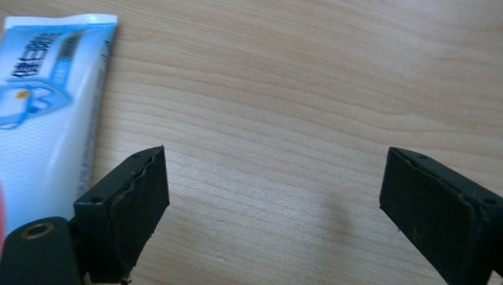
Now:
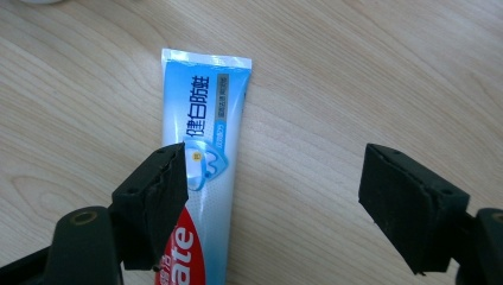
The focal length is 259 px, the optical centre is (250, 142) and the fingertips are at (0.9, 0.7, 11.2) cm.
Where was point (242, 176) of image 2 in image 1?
[110, 126]
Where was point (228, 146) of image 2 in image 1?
[74, 83]
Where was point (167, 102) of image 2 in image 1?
out of view
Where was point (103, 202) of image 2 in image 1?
out of view
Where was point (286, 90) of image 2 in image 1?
[162, 38]
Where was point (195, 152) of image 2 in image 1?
[20, 91]
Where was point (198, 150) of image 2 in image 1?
[26, 88]
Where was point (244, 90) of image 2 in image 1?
[107, 39]
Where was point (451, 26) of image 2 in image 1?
out of view
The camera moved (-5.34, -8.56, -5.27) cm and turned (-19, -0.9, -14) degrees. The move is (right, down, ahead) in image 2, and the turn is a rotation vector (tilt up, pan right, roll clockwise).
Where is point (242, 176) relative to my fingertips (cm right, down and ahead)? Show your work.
Match in image 1: (110, 126)
Lens distortion: small
Without the rotation = (110, 126) rotated by (19, 0.9, 14) degrees = (121, -2)
Parallax in y = -2 − 176 = -178 px
Pixels from centre = -2 − 142 = -144 px
Depth = (focal length × move down − pixels from centre × move ahead) / parallax = (259 × (-8.56) − (-144) × (-5.27)) / (-178) = (-2217.04 − 758.88) / (-178) = -2975.92 / (-178) = 16.7 cm
Right of the camera = (x − centre x) × depth / focal length = (242 − 250) × 16.7 / 259 = -0.5 cm
Down from the camera = (y − centre y) × depth / focal length = (176 − 142) × 16.7 / 259 = 2.2 cm
Offset = (right, down, depth) − fingertips = (-0.5, 2.2, 16.7) − (0.9, 0.7, 11.2) = (-1.4, 1.5, 5.5) cm
Between the fingers? no
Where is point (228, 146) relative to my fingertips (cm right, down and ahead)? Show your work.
Match in image 1: (74, 83)
Lens distortion: small
Without the rotation = (74, 83) rotated by (19, 0.9, 14) degrees = (83, -68)
Parallax in y = -68 − 146 = -214 px
Pixels from centre = -68 − 142 = -210 px
Depth = (focal length × move down − pixels from centre × move ahead) / parallax = (259 × (-8.56) − (-210) × (-5.27)) / (-214) = (-2217.04 − 1106.7) / (-214) = -3323.74 / (-214) = 15.5 cm
Right of the camera = (x − centre x) × depth / focal length = (228 − 250) × 15.5 / 259 = -1.3 cm
Down from the camera = (y − centre y) × depth / focal length = (146 − 142) × 15.5 / 259 = 0.2 cm
Offset = (right, down, depth) − fingertips = (-1.3, 0.2, 15.5) − (0.9, 0.7, 11.2) = (-2.2, -0.5, 4.3) cm
Between the fingers? no
